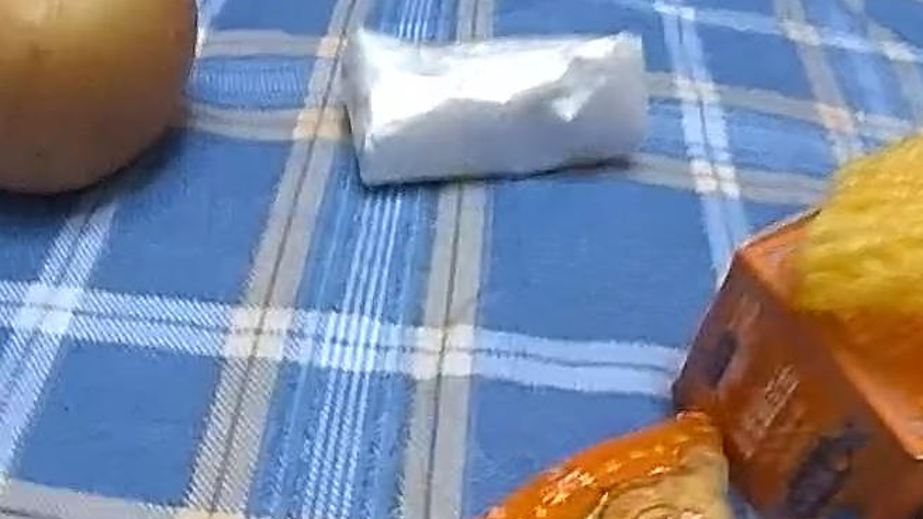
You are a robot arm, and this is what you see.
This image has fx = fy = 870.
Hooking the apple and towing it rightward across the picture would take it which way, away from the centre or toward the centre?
Toward the centre
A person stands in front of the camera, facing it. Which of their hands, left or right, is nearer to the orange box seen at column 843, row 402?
Left
